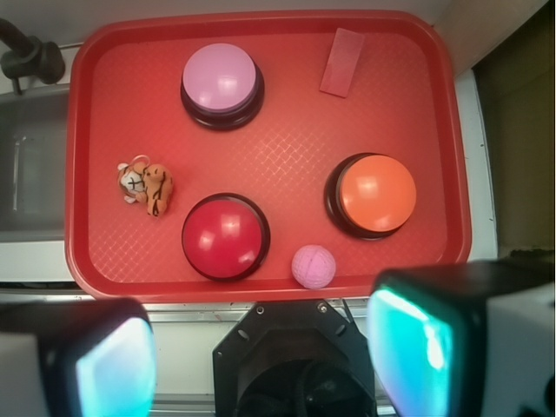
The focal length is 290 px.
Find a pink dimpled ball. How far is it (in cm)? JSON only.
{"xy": [314, 265], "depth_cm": 26.4}
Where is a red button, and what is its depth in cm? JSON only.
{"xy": [224, 235], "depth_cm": 25.5}
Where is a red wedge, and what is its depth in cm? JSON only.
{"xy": [343, 60], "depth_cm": 30.2}
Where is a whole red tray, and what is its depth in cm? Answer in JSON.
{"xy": [95, 130], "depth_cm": 30.4}
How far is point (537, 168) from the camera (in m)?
0.249
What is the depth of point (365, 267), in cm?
29.0
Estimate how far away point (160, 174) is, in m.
0.261
